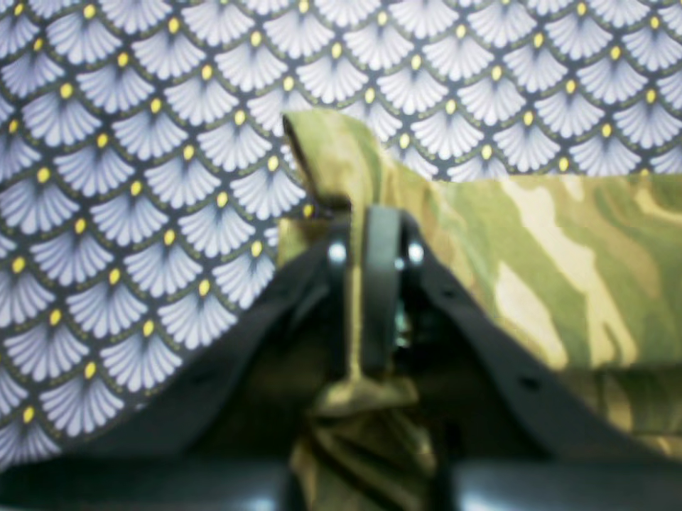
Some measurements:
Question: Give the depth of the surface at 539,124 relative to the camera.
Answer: It's 0.178 m away.

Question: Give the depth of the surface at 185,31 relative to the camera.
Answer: It's 0.190 m away.

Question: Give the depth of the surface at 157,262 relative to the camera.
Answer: It's 0.174 m away.

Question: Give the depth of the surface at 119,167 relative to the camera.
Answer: It's 0.180 m away.

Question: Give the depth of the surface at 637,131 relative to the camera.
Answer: It's 0.175 m away.

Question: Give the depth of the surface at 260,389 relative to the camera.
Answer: It's 0.070 m away.

